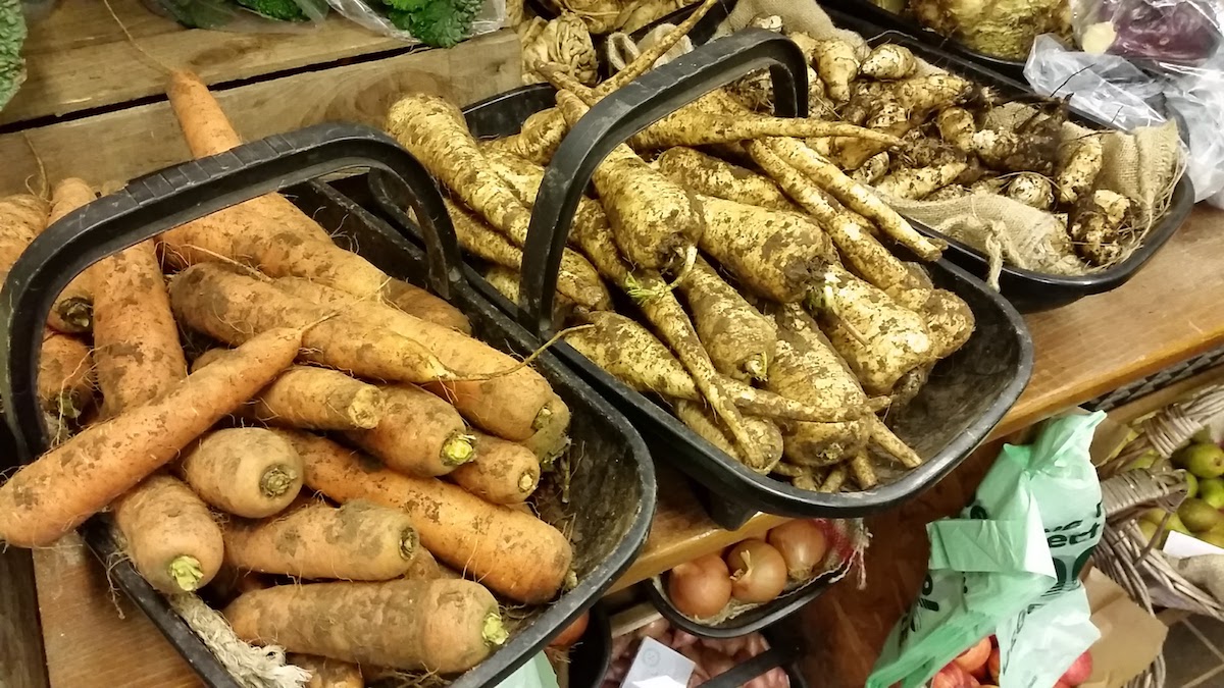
farther one between the black plastic crate located at <721, 475> and the green plastic bag located at <1009, 567> ... the green plastic bag
more distant: the black trug handle located at <631, 121> or the spot at <1127, 58> ... the spot at <1127, 58>
the orange carrot located at <449, 522> depth value ... 647 millimetres
the spot at <881, 579> camera depth ... 1064 millimetres
distance camera to the spot at <641, 209> ... 740 millimetres
the spot at <984, 210> depth (from camera) ... 885 millimetres
Euclidean the green plastic bag located at <1009, 567>–the black trug handle located at <631, 121> ... 465 millimetres
